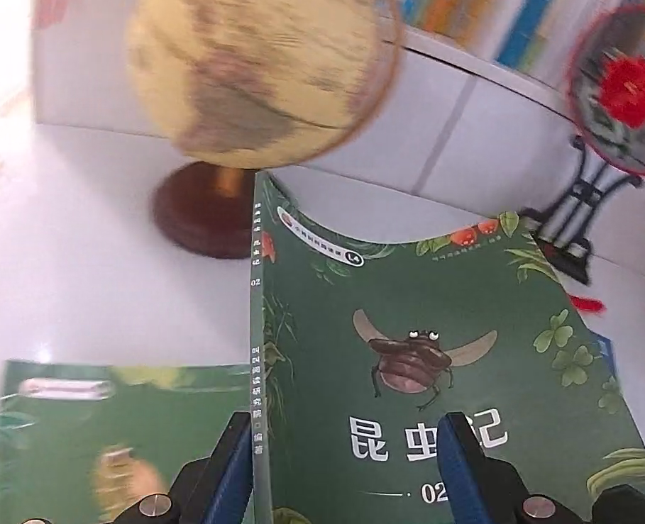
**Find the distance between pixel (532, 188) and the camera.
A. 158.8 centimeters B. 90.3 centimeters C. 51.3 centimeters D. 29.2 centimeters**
C

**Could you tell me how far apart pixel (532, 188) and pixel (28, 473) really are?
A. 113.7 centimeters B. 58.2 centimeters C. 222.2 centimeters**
B

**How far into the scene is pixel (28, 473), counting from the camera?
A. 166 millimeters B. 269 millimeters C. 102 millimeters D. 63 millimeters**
A

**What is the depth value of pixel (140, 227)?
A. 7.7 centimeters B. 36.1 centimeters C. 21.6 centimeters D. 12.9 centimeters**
B

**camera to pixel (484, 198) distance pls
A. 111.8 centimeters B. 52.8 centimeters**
B

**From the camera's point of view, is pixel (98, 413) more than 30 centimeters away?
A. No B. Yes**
A

